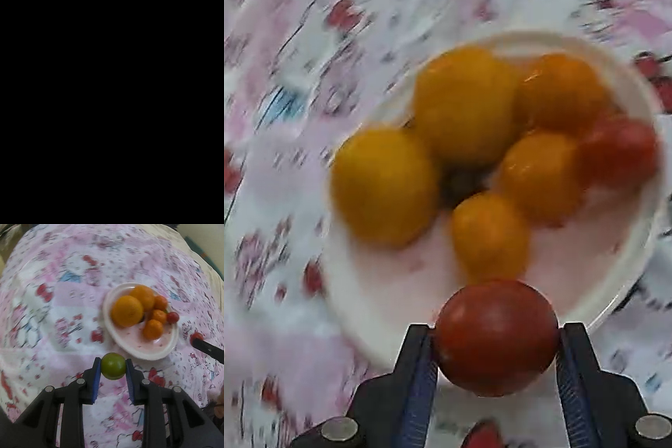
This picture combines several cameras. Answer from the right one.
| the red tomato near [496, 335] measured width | 1.2 in. |
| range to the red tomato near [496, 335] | 4.3 in. |
